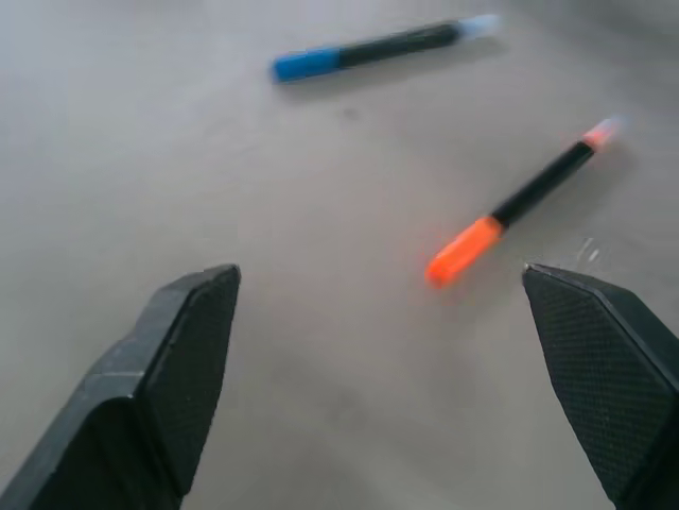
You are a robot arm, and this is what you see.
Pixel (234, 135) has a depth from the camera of 17.3 centimetres.
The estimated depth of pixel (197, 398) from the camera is 7.2 centimetres.
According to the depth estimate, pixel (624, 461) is 6.4 centimetres from the camera.
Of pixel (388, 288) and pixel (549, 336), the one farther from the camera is pixel (388, 288).
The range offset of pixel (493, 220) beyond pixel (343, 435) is 5.6 centimetres.
